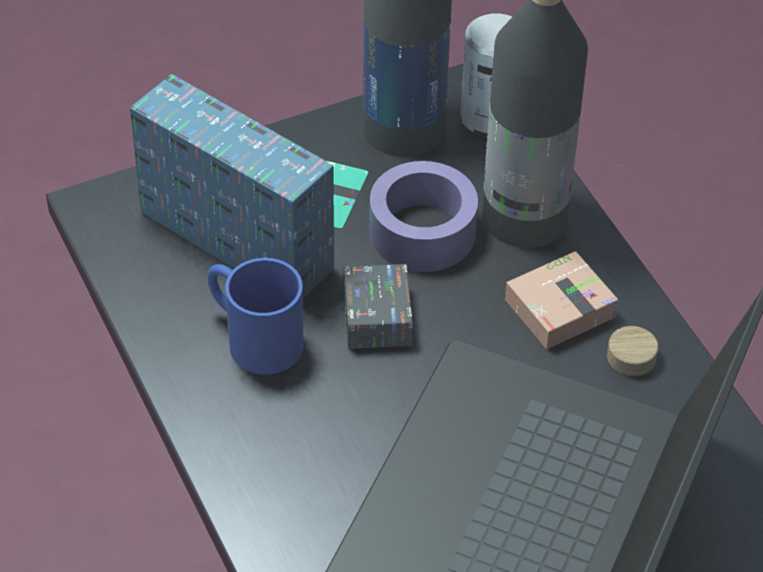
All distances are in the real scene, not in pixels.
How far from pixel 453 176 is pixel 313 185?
0.200 m

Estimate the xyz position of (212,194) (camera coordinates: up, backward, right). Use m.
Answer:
(0.089, -1.992, -0.164)

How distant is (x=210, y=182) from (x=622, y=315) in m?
0.422

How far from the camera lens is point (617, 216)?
3162mm

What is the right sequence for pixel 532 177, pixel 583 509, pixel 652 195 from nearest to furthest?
pixel 583 509
pixel 532 177
pixel 652 195

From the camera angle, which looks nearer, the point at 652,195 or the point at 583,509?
the point at 583,509

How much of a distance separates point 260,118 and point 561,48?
1444 mm

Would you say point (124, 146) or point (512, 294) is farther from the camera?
point (124, 146)

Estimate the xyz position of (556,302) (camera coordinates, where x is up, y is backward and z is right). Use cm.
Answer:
(-1.6, -199.3, 16.9)

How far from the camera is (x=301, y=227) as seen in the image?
76.82 inches

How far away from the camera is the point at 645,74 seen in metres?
3.374

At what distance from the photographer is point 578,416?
6.299 ft

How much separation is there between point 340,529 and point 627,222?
1.406 metres

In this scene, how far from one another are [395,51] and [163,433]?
0.447m

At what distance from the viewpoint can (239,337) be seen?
6.349 ft

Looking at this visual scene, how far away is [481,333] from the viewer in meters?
2.002

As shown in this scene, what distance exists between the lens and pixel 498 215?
2060 millimetres

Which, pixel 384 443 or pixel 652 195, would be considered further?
pixel 652 195

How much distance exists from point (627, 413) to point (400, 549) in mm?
263

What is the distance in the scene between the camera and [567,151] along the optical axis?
6.539ft

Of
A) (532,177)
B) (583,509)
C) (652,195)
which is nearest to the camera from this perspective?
(583,509)

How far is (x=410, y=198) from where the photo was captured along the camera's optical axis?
210.4 cm

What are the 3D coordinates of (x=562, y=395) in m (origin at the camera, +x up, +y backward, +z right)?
(-0.103, -1.937, 0.170)
